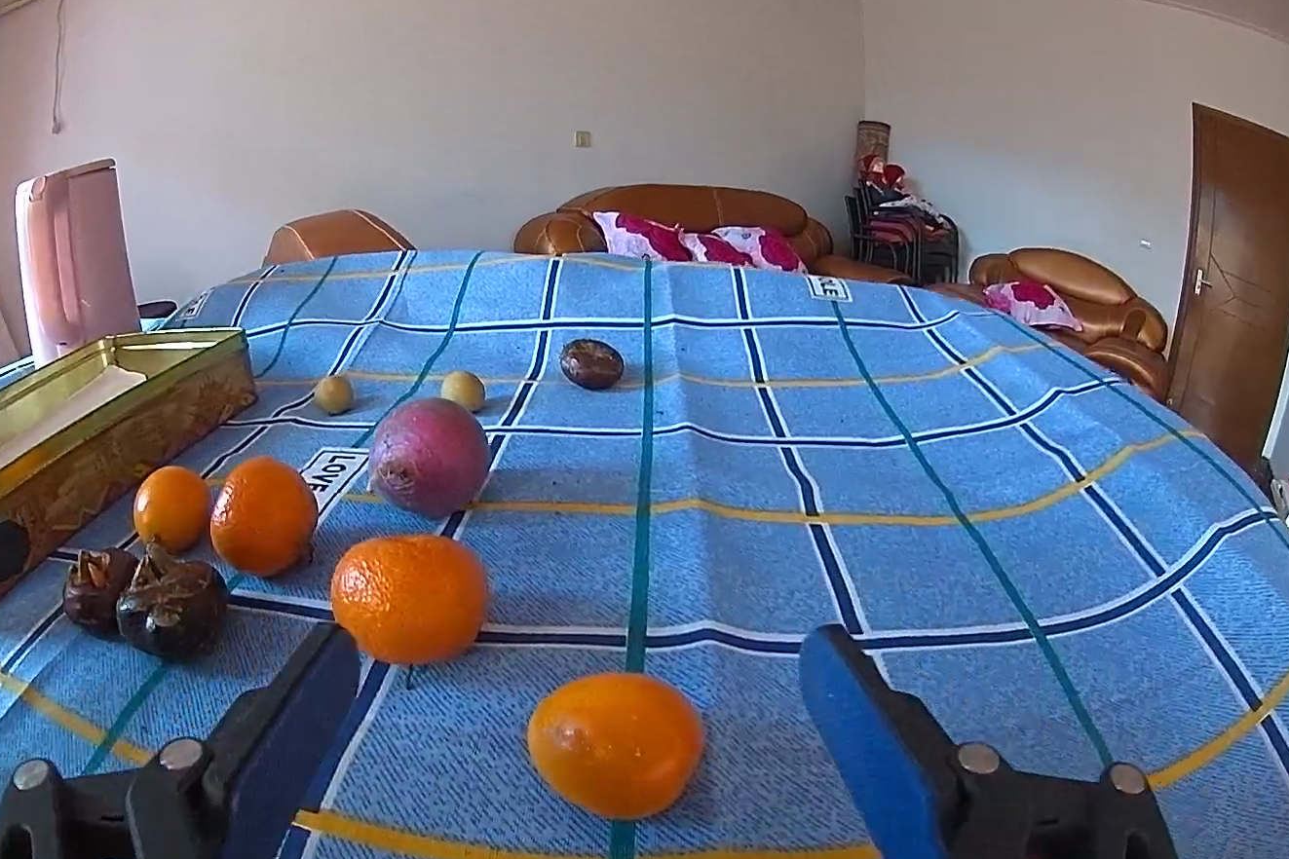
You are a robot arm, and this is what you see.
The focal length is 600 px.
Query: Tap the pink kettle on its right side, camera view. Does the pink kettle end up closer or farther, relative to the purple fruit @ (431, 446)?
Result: farther
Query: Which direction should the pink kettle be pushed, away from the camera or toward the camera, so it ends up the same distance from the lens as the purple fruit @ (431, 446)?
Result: toward the camera
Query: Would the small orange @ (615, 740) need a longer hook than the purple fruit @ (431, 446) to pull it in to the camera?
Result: no
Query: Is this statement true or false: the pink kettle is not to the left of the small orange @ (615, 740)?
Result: false
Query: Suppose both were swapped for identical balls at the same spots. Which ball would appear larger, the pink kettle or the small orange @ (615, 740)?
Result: the small orange
